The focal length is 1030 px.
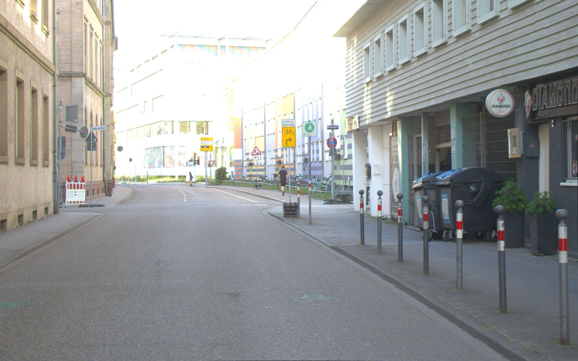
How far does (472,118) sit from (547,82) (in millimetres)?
5984

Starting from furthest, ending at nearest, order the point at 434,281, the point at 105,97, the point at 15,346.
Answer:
the point at 105,97 → the point at 434,281 → the point at 15,346

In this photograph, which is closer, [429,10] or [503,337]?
[503,337]

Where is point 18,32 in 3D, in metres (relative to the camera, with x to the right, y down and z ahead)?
(-6.44, -3.43, 24.70)

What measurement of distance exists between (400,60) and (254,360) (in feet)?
70.4

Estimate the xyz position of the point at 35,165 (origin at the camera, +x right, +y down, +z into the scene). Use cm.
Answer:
(-684, -32, 2808)

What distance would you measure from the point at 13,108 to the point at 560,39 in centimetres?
1391

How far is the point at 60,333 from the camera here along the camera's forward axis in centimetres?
999

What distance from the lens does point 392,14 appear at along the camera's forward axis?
99.2 feet

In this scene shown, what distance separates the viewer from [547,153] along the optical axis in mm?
18089

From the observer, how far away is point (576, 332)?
8.61m

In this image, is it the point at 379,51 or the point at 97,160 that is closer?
the point at 379,51

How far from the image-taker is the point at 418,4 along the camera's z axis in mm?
26446

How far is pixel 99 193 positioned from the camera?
50699 millimetres

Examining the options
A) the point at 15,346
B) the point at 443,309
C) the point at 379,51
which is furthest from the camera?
the point at 379,51

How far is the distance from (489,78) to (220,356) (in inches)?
497

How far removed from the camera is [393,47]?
98.0 ft

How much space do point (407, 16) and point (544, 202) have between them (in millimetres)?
12086

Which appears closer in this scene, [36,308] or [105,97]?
[36,308]

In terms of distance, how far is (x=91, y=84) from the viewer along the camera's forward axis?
158ft

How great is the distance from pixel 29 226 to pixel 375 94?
1215 cm

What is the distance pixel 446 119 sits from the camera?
26649mm

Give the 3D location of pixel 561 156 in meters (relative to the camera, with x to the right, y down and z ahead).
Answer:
(4.50, -0.32, 16.92)
